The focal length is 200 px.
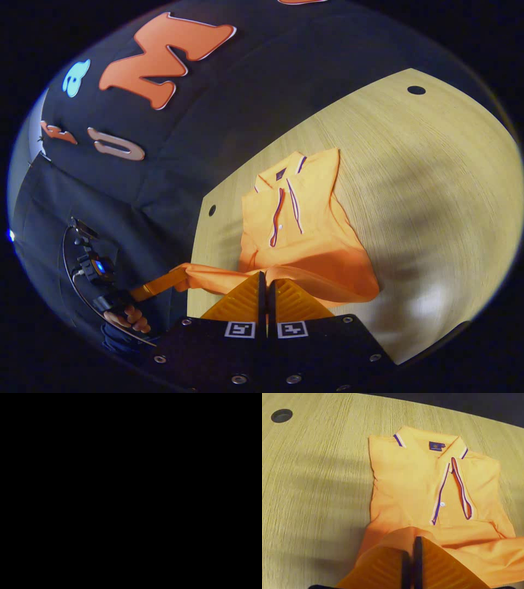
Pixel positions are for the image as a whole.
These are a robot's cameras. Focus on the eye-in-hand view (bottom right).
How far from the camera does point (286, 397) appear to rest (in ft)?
1.512

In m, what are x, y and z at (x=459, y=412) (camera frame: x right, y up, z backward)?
(0.219, 0.289, -0.575)

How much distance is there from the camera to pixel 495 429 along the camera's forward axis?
0.574 m

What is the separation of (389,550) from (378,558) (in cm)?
1.3

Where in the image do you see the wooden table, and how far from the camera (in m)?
[276,479], 0.346 m

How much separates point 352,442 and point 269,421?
243 mm

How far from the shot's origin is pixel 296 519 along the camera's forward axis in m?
0.316

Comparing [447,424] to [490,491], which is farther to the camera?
[447,424]

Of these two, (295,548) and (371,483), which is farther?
(371,483)

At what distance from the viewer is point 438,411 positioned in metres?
0.554

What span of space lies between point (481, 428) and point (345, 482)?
1.532 ft

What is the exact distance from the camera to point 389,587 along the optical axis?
9.0 cm

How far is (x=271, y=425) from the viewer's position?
0.411m

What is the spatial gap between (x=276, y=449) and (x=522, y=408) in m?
0.737

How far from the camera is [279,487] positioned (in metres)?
0.338

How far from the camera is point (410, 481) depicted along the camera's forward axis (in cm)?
39.7

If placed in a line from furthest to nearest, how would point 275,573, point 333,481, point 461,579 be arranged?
1. point 333,481
2. point 275,573
3. point 461,579

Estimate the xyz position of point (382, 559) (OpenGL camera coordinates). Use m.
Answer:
(-0.008, -0.051, -0.122)

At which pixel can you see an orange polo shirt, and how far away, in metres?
(419, 492), 0.386 metres
